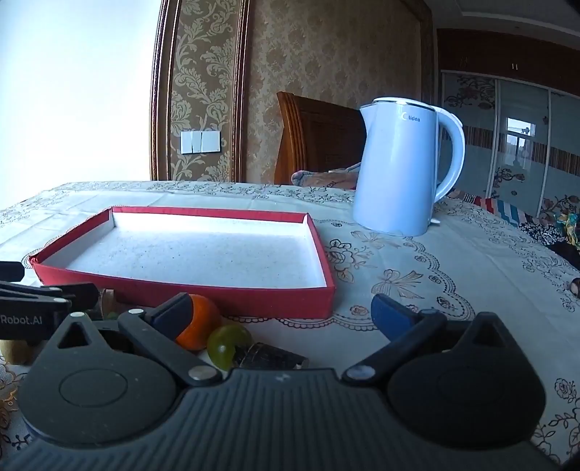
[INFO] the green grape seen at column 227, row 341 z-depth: 0.161 m
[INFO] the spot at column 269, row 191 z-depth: 0.649 m
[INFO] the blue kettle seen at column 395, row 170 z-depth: 0.415 m
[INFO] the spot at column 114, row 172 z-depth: 0.898 m
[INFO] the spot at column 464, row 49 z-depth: 2.352 m
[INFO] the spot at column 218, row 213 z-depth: 0.387 m
